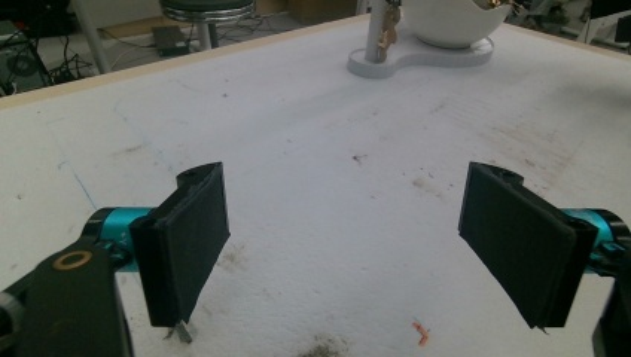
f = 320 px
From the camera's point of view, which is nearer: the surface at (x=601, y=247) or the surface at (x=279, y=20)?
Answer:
surface at (x=601, y=247)
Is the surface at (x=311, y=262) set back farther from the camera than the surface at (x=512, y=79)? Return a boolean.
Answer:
false
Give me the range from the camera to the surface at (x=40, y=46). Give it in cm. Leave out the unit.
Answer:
176.5
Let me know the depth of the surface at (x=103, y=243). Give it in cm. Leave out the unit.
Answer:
7.3
